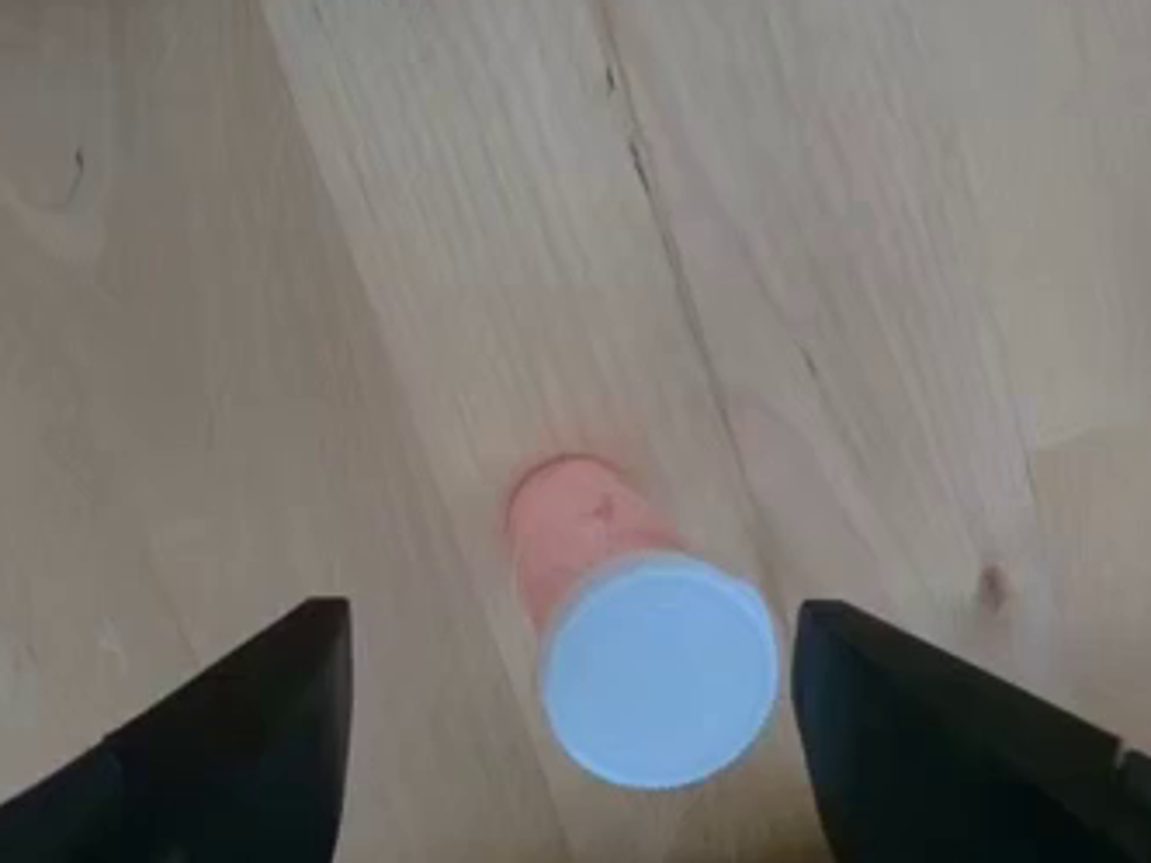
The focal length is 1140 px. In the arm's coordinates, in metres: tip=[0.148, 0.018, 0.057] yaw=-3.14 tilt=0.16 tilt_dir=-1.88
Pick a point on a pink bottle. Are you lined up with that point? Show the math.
Pink bottle: at (639, 646)
Where the gripper would land: (570, 595)
Offset right in the image: about 0.007 m
Offset up in the image: about -0.006 m
Image right, in the arm's axes = (cos(yaw), sin(yaw)) = (cos(-3.14), sin(-3.14)) = (-1.000, -0.002)
Image up, in the arm's axes = (-sin(yaw), cos(yaw)) = (0.002, -1.000)
Move = offset right * image right + offset up * image up = 0.007 * (-1.000, -0.002) + (-0.006) * (0.002, -1.000) = (-0.007, 0.006) m
Goal = tip + move = (0.148, 0.018) + (-0.007, 0.006) = (0.141, 0.024) m
Distance to move = sqrt((-0.007)^2 + 0.006^2) = 0.009 m
Lined up (within 0.02 m)? 0.009 < 0.02, so yes
